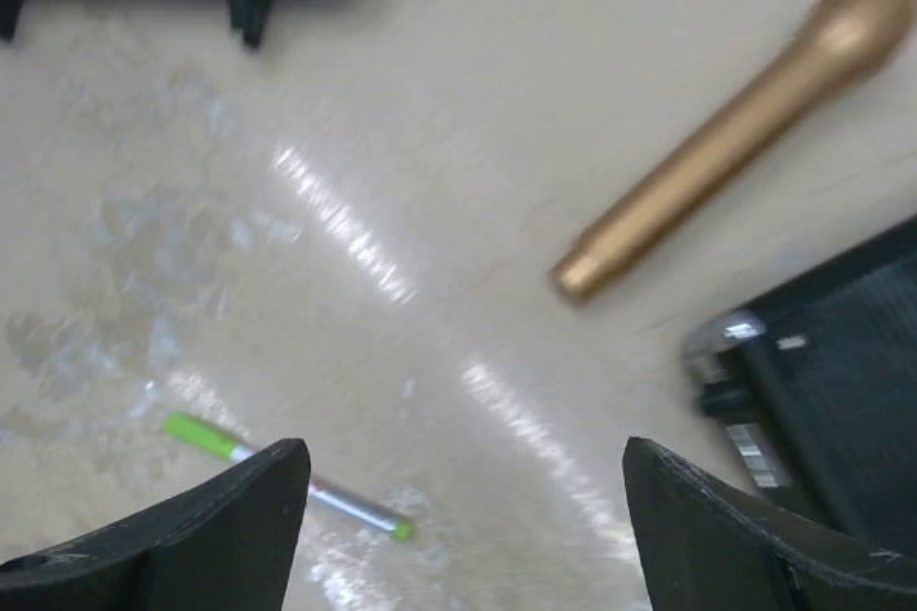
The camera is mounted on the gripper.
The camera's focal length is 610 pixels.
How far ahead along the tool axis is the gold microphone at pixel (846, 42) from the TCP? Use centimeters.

About 24.1 centimeters.

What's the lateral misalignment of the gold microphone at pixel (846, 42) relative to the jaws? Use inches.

Probably 7.5 inches right.

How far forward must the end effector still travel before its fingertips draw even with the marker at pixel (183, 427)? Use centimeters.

10.5 centimeters from the fingertips.

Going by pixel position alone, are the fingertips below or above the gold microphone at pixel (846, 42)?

In the picture, the fingertips are below the gold microphone at pixel (846, 42).

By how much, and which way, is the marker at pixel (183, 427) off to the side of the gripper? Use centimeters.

For the marker at pixel (183, 427): 15.3 centimeters left.

